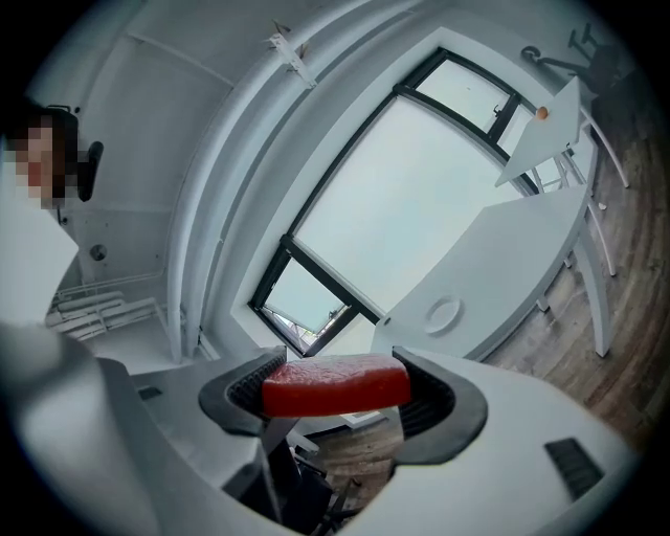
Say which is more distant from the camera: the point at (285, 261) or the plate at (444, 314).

point at (285, 261)

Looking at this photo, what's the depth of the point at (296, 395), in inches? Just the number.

2.4

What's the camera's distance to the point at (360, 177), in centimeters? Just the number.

115.4

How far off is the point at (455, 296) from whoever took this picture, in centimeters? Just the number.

42.9

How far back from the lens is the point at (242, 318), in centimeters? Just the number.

147.6

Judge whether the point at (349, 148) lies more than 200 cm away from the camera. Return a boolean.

False

